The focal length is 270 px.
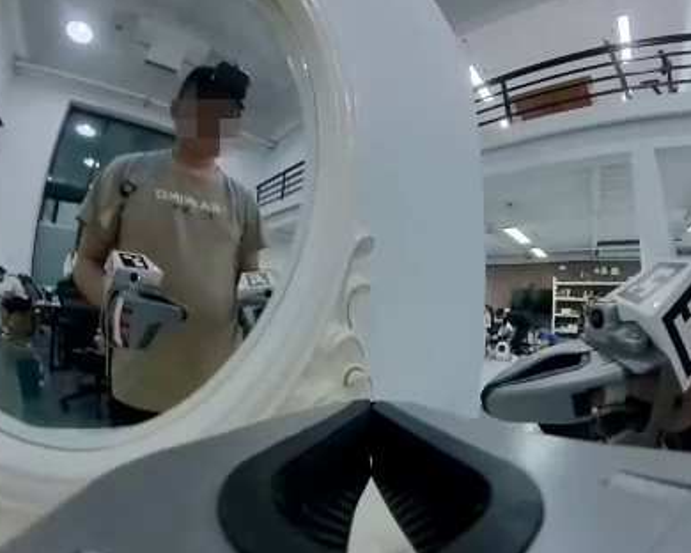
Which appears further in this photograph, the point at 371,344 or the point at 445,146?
the point at 445,146

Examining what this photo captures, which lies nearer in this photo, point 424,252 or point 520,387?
point 520,387

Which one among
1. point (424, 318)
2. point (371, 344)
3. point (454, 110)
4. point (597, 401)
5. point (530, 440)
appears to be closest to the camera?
point (530, 440)

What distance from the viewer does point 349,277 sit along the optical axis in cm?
36.1

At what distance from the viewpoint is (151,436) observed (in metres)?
0.203

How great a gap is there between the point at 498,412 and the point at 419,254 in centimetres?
43.5

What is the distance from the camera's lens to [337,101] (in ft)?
1.159

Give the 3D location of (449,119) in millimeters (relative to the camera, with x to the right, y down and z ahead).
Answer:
(314, -489, 713)

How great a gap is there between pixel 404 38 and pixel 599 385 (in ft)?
2.755

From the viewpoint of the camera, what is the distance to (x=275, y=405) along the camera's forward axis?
0.279m

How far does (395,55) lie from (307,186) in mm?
492

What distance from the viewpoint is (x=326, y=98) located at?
1.131 ft

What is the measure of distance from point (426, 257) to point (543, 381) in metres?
0.457

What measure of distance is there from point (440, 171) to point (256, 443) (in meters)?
0.727

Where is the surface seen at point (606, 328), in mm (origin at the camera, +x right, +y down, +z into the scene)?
(206, 44, 154)

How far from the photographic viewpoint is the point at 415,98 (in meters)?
0.578

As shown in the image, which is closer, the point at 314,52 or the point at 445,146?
the point at 314,52

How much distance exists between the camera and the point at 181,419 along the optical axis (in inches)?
8.83

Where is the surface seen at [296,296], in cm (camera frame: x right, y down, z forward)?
(-5.6, 2.3, 30.6)

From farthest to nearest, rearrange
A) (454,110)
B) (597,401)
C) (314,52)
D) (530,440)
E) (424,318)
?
(454,110), (424,318), (314,52), (597,401), (530,440)

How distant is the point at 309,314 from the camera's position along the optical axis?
30.9 cm

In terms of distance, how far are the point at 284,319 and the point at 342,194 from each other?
0.182 metres

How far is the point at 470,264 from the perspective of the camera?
77.6 centimetres
